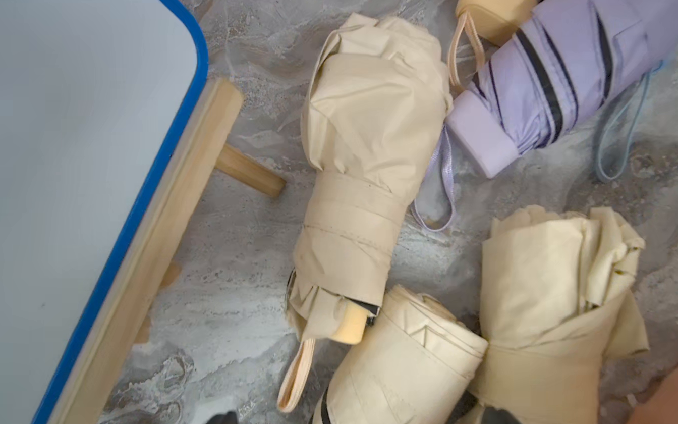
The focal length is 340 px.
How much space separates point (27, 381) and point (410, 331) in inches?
6.69

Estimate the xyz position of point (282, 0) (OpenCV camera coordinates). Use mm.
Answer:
(-42, -150, 270)

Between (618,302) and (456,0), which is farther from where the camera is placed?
(456,0)

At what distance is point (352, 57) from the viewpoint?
18.2cm

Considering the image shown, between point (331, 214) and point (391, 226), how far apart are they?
3.5 cm

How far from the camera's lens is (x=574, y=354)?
15.9 centimetres

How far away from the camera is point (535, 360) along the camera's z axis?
0.538 feet

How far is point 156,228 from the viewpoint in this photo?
0.155 metres

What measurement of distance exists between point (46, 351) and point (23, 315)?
0.018 metres

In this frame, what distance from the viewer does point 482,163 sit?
21.5 cm

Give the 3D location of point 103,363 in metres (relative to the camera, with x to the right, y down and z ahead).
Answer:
(-0.101, 0.061, 0.149)

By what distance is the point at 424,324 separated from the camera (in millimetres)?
182

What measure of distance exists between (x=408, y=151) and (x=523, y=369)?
4.86 inches

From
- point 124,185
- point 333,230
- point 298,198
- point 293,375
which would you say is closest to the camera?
point 124,185

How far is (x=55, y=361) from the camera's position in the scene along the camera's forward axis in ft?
0.476

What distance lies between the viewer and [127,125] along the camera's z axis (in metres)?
0.144

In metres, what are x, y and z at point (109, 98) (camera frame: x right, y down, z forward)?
(-0.087, -0.040, 0.138)

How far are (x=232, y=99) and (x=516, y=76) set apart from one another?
16.0 centimetres

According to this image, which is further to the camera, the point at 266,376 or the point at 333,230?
the point at 266,376

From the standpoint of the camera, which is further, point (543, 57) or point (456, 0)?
point (456, 0)

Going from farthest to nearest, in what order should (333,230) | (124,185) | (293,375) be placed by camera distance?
(293,375) > (333,230) > (124,185)

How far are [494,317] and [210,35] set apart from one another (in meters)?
0.272

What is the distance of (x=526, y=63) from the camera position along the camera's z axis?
0.641ft
